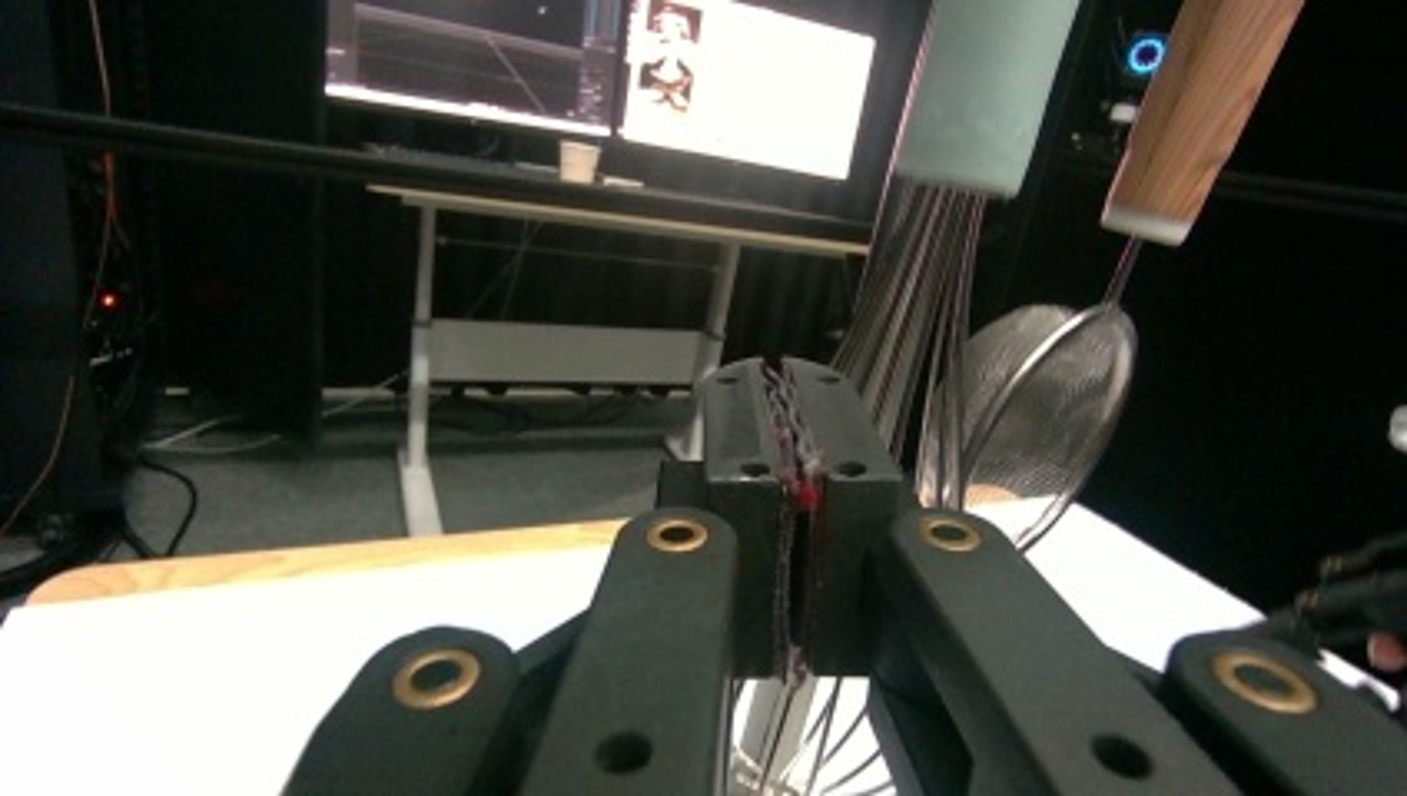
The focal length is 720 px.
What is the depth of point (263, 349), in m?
1.581
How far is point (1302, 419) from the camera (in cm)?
110.2
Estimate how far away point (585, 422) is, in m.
2.217
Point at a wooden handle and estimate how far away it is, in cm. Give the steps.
Location: (1229, 38)
Opposite edges: (1148, 87), (1238, 130)
Size in pixels = √((1238 − 1148)² + (130 − 87)²) = 100 px
True size ≈ 1.8 cm
Depth = focal length × true size / size in pixels = 720 × 1.8 / 100 = 13.0 cm
